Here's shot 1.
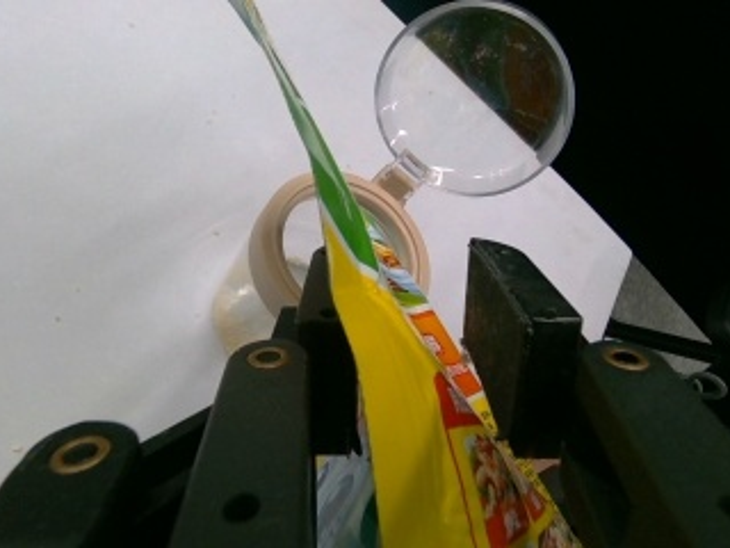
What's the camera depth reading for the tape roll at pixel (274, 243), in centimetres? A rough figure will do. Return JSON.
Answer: {"value_cm": 20}
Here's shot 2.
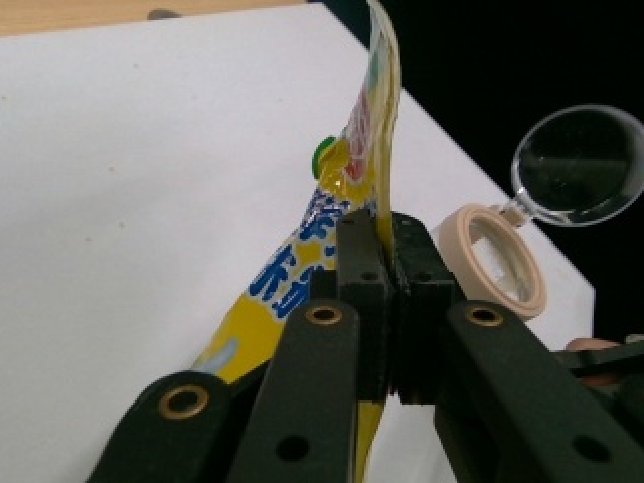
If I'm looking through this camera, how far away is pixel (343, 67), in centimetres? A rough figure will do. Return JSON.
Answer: {"value_cm": 48}
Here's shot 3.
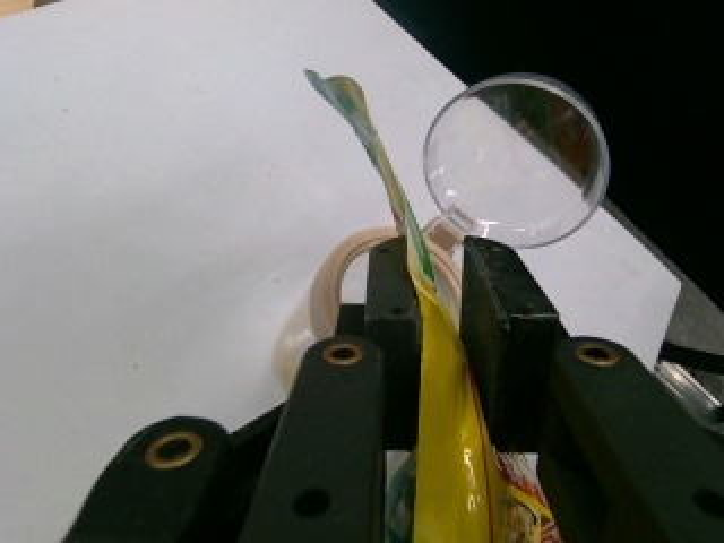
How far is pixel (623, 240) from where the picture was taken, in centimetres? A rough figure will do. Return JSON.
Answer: {"value_cm": 45}
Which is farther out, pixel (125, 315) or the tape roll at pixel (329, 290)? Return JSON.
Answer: {"value": "pixel (125, 315)"}
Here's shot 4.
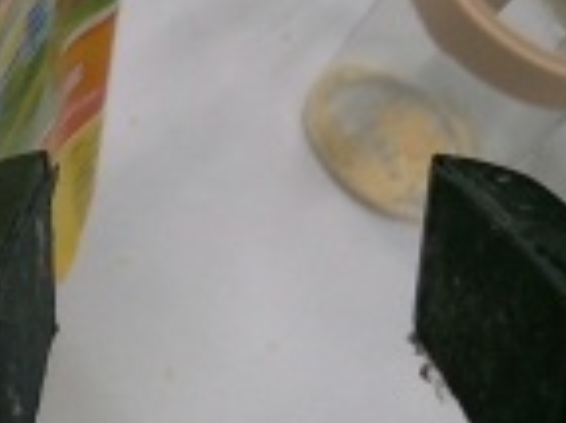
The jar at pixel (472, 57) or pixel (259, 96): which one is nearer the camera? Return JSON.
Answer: {"value": "jar at pixel (472, 57)"}
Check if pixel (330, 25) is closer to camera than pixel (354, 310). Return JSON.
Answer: {"value": false}
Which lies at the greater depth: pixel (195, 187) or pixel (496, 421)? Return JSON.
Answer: {"value": "pixel (195, 187)"}
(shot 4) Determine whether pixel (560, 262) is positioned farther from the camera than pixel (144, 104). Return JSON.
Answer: {"value": false}
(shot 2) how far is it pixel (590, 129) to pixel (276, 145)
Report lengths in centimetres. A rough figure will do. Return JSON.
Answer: {"value_cm": 22}
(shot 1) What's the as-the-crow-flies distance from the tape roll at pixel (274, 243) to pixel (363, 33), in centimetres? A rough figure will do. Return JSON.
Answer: {"value_cm": 30}
